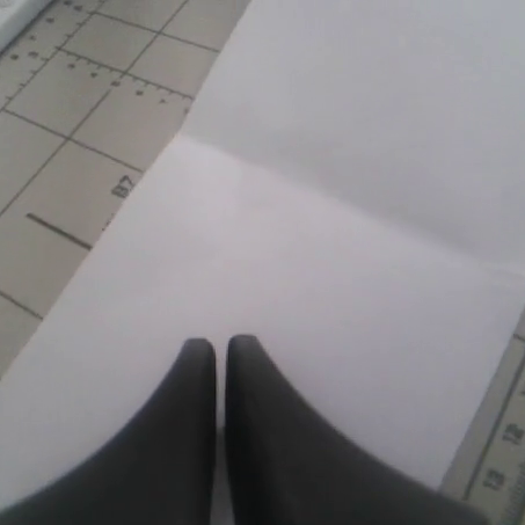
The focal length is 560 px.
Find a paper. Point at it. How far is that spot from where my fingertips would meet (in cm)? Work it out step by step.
Where the fingertips would meet: pixel (212, 383), depth ≈ 12.1 cm
Paper: pixel (357, 202), depth ≈ 14.9 cm
Ahead = object depth - fingertip depth = 14.9 - 12.1 = 2.8 cm
Right of the fingertips ≈ 3.8 cm
Down from the fingertips ≈ -4.2 cm
Total distance = √(ahead² + right² + down²) = √(2.8² + 3.8² + (-4.2)²) = 6.3 cm
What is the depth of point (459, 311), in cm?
12.9
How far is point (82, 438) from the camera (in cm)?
13.0
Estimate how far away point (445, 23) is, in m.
0.163
